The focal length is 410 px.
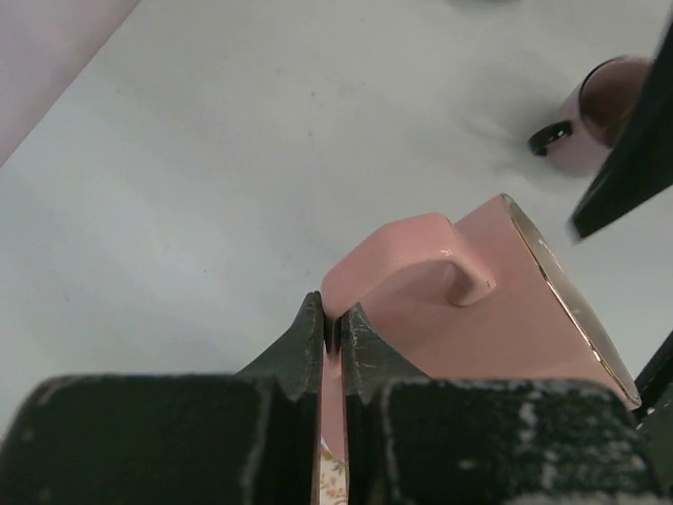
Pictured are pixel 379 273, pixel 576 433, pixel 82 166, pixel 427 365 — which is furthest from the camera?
pixel 82 166

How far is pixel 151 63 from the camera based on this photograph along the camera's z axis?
0.483 m

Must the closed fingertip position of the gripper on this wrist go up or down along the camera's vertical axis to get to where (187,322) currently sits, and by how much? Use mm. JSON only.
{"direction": "down", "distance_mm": 55}

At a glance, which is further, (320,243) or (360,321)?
(320,243)

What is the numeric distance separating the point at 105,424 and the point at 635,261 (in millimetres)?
508

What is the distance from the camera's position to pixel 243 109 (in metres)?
0.469

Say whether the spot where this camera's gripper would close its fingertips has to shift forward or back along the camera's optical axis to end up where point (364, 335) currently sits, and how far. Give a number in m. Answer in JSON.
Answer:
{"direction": "back", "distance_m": 0.045}

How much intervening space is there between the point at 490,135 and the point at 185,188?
1.128ft

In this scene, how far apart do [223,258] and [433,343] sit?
0.361 meters

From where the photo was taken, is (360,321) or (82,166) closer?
(360,321)

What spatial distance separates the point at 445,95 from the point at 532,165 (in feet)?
0.401

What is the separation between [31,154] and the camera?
0.482m

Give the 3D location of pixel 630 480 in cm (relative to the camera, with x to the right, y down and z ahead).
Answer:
(2.1, 1.7, 3.0)

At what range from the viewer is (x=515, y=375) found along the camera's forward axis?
0.119 metres

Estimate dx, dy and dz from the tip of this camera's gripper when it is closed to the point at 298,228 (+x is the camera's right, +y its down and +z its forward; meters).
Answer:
(-0.044, -0.047, 0.301)

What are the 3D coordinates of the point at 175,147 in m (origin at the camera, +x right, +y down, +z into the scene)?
(-0.190, -0.124, 0.470)

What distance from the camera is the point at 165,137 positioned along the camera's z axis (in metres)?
0.472

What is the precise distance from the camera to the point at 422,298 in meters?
0.137

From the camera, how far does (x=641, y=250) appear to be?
423mm

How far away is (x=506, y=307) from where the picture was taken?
0.384 feet

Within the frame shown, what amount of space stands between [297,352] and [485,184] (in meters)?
0.398

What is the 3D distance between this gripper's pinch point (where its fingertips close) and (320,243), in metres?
0.300

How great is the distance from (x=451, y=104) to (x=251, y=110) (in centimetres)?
22.5

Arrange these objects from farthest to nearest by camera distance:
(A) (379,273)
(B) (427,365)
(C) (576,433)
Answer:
(B) (427,365)
(A) (379,273)
(C) (576,433)

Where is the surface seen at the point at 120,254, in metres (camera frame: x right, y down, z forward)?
(-0.248, -0.002, 0.462)

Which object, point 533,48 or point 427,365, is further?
point 533,48

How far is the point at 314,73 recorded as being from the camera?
467mm
